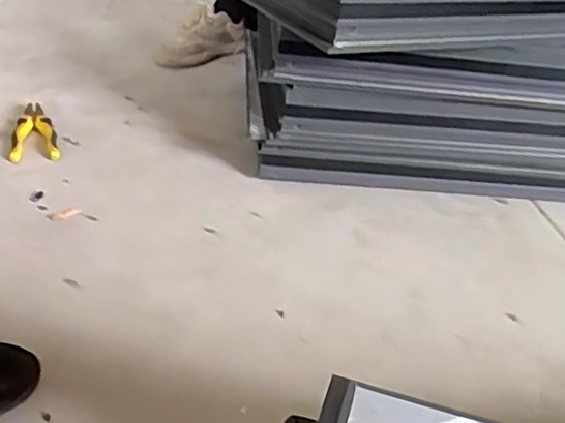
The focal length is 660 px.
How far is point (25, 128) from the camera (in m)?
1.046
